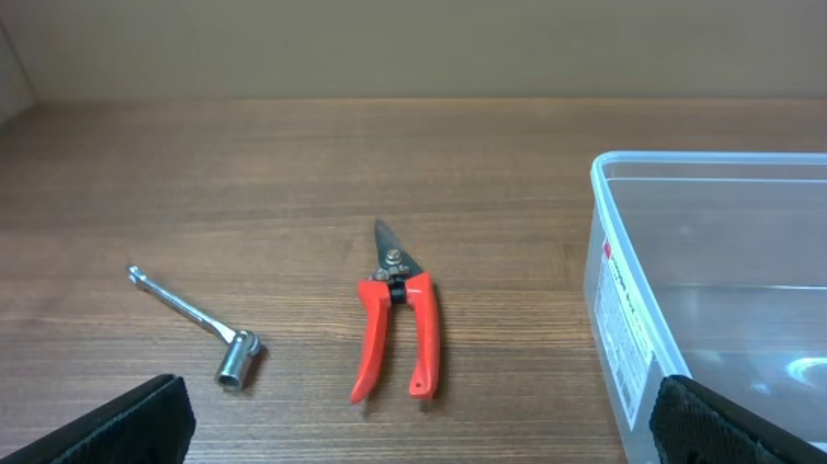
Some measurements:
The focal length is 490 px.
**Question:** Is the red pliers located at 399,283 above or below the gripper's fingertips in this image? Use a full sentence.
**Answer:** In the image, the red pliers located at 399,283 is above the gripper's fingertips.

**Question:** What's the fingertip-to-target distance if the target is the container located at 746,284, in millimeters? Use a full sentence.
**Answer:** From the end effector fingertips to the container located at 746,284 it is 326mm.

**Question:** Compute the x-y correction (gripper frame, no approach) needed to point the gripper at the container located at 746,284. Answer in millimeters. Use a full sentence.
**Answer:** The sideways and vertical offset from the gripper's axis to the container located at 746,284 is 220mm right and 112mm down.

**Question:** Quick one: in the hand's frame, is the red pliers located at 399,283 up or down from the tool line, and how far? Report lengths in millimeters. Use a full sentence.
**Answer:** The up/down move of the end effector in its own frame that lines it up with the red pliers located at 399,283 is 113mm down.

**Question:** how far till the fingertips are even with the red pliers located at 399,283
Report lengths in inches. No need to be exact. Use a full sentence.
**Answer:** The axial distance from the jaws to the red pliers located at 399,283 is 9in.

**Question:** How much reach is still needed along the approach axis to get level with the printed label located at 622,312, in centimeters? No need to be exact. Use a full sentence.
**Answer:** The approach-axis offset between the TCP and the printed label located at 622,312 is 11cm.

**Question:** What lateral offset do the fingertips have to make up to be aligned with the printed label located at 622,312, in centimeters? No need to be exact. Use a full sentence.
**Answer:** The lateral move that lines the hand up with the printed label located at 622,312 is 9cm right.

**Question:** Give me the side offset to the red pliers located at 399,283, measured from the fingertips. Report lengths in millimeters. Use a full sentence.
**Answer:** Taken left-right from the claw, the red pliers located at 399,283 is located 19mm left.

